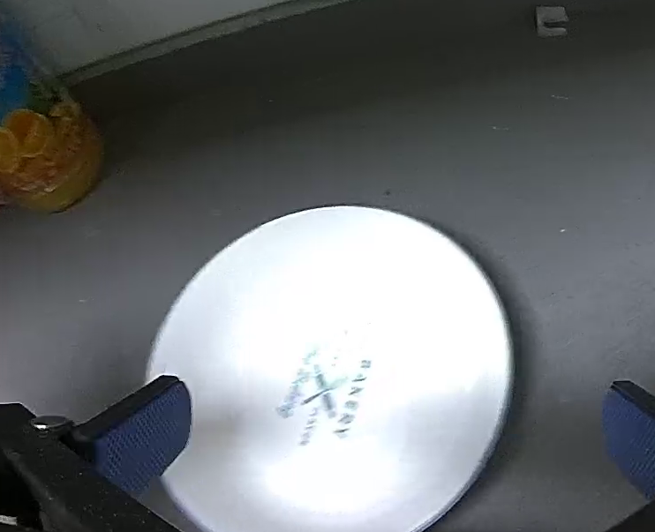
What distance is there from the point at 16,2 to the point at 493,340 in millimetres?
353

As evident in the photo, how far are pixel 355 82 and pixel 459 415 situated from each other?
0.192 meters

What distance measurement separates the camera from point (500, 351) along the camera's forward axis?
0.244 meters

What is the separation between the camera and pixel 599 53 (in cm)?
31.7

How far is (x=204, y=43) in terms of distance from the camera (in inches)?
14.81

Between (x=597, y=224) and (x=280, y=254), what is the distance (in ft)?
0.477

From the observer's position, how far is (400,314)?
27.5 cm

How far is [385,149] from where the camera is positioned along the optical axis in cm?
32.3

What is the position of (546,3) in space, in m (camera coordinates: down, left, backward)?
(-0.149, -0.123, -0.335)

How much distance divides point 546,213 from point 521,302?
0.046 m

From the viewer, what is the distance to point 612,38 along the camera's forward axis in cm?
31.9

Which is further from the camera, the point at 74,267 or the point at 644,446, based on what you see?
the point at 74,267

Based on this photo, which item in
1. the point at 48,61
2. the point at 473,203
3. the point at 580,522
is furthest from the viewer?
the point at 48,61

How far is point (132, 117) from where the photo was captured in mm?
416

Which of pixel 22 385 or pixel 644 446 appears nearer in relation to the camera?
pixel 644 446

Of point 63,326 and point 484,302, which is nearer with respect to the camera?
point 484,302

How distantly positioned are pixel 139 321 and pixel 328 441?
0.126m

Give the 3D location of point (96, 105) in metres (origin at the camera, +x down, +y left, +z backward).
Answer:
(-0.108, 0.160, -0.419)

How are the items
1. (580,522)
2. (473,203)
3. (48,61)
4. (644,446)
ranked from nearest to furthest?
(644,446) < (580,522) < (473,203) < (48,61)

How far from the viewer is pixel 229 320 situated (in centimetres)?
29.7

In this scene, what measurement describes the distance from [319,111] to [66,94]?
0.546 feet

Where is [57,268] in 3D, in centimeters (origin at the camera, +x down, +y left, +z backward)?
(0.3, 16.5, -37.4)

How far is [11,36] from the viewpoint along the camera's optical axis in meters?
0.330
